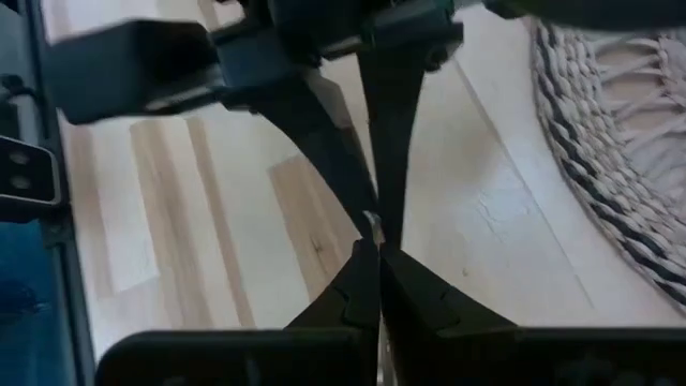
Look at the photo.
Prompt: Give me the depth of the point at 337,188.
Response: The point at 337,188 is at a depth of 4.9 inches.

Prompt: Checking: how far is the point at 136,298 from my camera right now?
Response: The range from the camera to the point at 136,298 is 8.5 inches.

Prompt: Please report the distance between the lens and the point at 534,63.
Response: The z-distance from the camera to the point at 534,63 is 7.8 inches.

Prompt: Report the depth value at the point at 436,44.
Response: The depth of the point at 436,44 is 3.9 inches.

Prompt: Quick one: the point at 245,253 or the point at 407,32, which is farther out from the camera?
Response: Comparing the point at 407,32 with the point at 245,253, the object at greater depth is the point at 245,253.

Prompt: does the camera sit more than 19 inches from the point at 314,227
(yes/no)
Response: no

